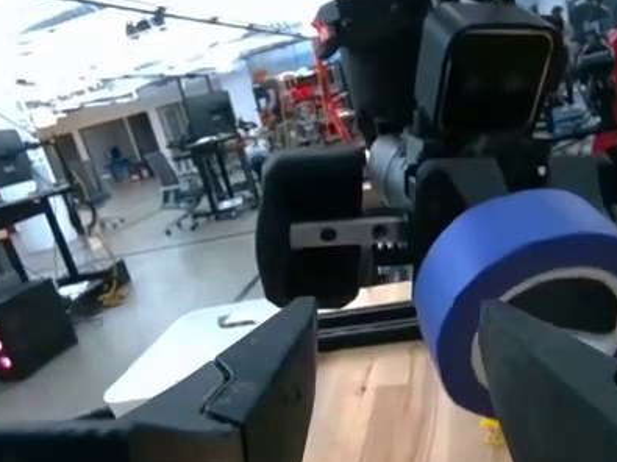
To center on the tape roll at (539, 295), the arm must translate right.
